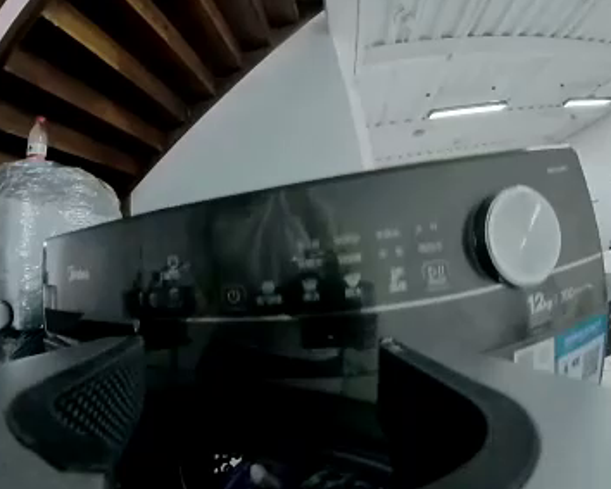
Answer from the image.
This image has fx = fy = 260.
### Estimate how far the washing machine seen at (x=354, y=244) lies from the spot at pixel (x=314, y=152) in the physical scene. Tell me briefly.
Just about 1.56 m.

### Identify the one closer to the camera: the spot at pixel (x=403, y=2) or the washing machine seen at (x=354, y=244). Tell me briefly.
That's the washing machine seen at (x=354, y=244).

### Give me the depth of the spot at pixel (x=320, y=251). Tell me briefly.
0.18 m, roughly.

